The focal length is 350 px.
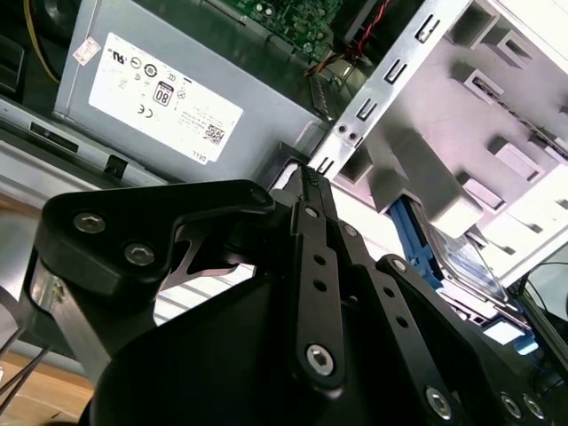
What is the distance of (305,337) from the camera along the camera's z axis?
0.218 feet

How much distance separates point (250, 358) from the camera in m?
0.067

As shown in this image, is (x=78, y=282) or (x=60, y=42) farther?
(x=60, y=42)

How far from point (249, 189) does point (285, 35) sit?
0.761 feet

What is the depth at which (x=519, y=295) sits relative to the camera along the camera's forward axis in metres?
1.135

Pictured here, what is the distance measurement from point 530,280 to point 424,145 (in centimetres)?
134.5

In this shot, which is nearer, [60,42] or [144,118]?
[144,118]

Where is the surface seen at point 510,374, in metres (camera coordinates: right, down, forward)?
(0.056, 0.040, 0.085)

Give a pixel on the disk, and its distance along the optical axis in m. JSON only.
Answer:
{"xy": [470, 271], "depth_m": 0.294}

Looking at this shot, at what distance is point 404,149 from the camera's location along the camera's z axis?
0.346m

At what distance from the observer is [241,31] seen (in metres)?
0.301

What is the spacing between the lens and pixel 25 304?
83 mm

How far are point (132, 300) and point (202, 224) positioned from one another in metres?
0.030

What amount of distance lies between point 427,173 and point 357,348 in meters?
0.235

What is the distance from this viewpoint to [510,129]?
1.123 feet

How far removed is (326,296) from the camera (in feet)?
0.265

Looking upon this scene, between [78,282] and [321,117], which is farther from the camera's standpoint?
[321,117]

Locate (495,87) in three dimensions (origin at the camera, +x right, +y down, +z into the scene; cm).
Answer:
(18.5, -10.7, 30.2)
